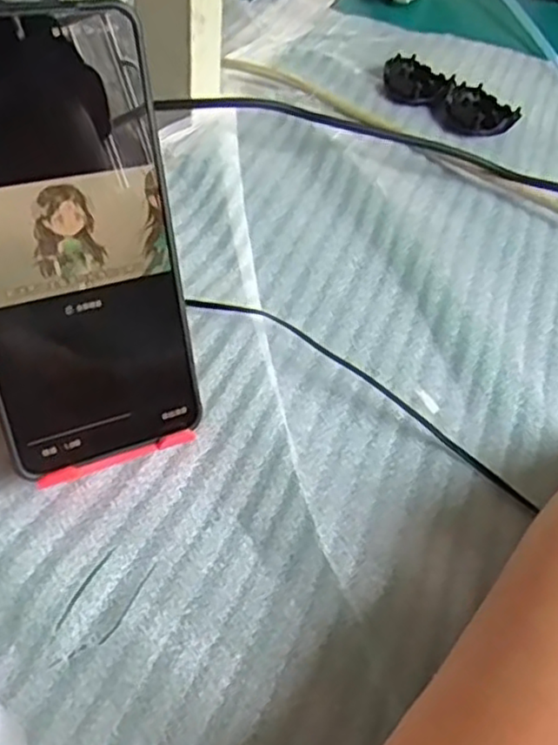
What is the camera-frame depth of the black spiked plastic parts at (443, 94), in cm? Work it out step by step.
Edge pixels: (383, 68), (513, 125)
True size parallel to the image plane: about 11.0 cm
Size in the image = sqrt((513 - 383)^2 + (125 - 68)^2) = 142 px
Focal length: about 690 px
Distance from the camera = focal length * true size / size in the image = 690 * 11.0 / 142 = 53.5 cm
